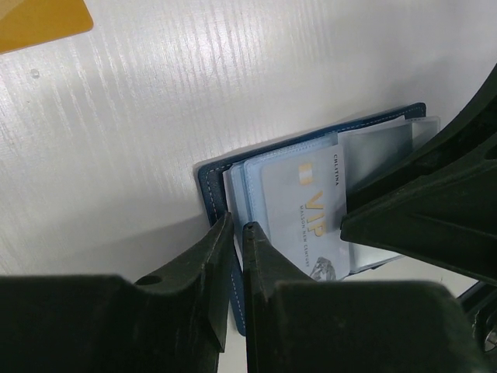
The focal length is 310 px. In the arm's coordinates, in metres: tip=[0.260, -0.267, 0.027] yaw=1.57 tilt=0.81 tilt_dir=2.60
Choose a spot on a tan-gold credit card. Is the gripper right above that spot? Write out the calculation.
Tan-gold credit card: at (29, 22)
Spot straight below the gripper: (234, 226)
Error right in the image ≈ -0.076 m
Error up in the image ≈ 0.085 m
Image right, in the arm's axes = (cos(yaw), sin(yaw)) = (cos(1.57), sin(1.57)) = (0.001, 1.000)
Image up, in the arm's axes = (-sin(yaw), cos(yaw)) = (-1.000, 0.001)
Move = error right * image right + error up * image up = -0.076 * (0.001, 1.000) + 0.085 * (-1.000, 0.001) = (-0.085, -0.076) m
Target = tip + move = (0.260, -0.267) + (-0.085, -0.076) = (0.175, -0.343) m
Distance to move = sqrt((-0.085)^2 + (-0.076)^2) = 0.114 m
Lined up (within 0.02 m)? 0.114 >= 0.02, so no
